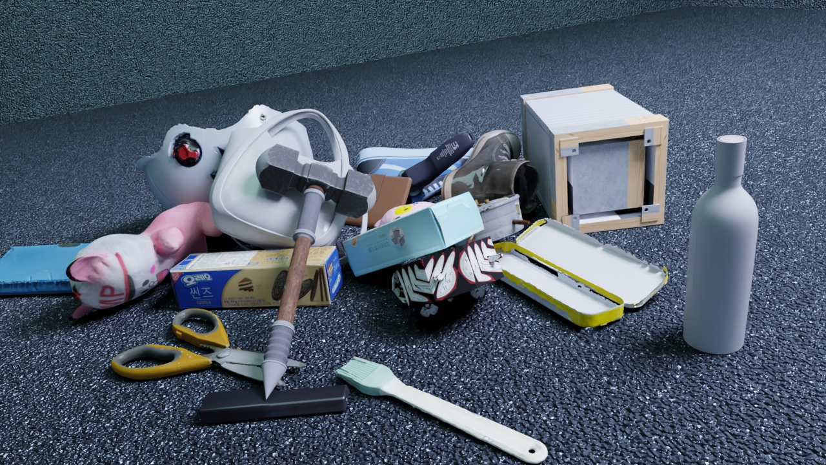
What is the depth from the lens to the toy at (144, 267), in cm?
78.3
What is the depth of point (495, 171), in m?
0.871
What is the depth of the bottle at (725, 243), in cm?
52.2
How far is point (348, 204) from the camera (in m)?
0.632
